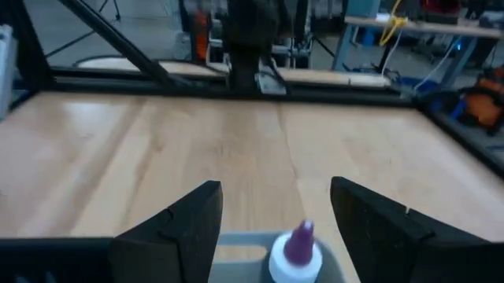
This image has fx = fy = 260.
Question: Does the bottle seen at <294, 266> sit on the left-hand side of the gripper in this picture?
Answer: Nope.

